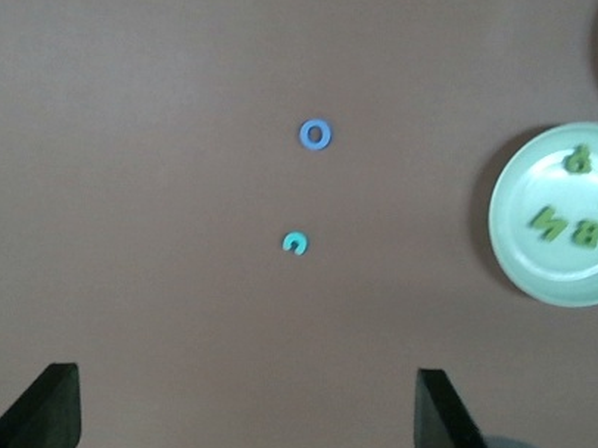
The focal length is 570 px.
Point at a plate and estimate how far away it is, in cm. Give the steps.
Position in the image: (579, 204)
Edges: (580, 123), (580, 305)
Size in the image = 305 - 123 = 182 px
Actual size ≈ 20.0 cm
Distance from the camera = focal length * actual size / size in the image = 570 * 20.0 / 182 = 62.6 cm
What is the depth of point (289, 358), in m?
0.644
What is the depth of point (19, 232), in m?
0.630
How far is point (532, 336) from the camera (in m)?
0.646
